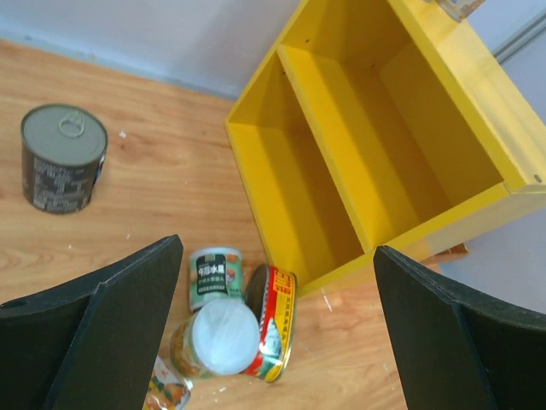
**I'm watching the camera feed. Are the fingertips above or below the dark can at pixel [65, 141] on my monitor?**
Below.

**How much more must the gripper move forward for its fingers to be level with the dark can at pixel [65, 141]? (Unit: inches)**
~6.8 inches.

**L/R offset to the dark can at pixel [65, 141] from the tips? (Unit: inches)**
Left by 8.4 inches.

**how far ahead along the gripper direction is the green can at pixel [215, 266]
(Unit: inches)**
~4.6 inches.

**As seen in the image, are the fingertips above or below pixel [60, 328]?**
Above.

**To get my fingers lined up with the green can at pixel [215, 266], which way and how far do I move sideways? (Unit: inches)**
Left by 3.0 inches.

